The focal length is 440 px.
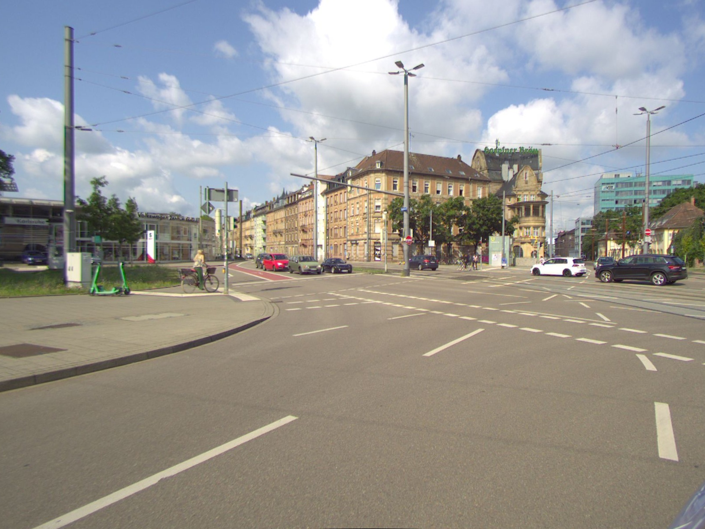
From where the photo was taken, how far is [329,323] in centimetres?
996

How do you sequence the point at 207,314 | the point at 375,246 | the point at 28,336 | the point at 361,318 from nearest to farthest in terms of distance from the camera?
the point at 28,336 → the point at 361,318 → the point at 207,314 → the point at 375,246

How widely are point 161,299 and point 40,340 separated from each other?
745cm

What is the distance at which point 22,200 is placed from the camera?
5191cm

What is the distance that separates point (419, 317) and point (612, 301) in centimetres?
793

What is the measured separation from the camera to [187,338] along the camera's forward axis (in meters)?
7.90

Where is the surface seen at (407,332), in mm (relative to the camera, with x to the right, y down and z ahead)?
(1104, 1288, 8654)

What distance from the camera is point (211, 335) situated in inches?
339

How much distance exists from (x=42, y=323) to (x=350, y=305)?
774 centimetres

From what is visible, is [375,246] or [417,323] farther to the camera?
[375,246]

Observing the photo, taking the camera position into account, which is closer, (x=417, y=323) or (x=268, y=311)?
(x=417, y=323)

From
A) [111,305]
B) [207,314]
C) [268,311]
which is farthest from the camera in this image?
[111,305]

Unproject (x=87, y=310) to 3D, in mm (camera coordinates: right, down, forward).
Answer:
(-7218, 1203, 12280)

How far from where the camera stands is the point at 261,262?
39758 millimetres

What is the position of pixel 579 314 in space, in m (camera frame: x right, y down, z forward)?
(5.73, 1.22, 10.81)

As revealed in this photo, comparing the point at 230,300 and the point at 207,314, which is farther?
the point at 230,300

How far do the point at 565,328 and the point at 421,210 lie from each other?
5655 cm

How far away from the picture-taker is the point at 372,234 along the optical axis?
245 ft

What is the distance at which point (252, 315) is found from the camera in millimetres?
11682

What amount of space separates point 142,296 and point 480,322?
12.4 metres

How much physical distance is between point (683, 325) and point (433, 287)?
37.8 ft

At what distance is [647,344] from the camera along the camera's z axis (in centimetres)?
722

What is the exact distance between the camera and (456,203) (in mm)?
70013
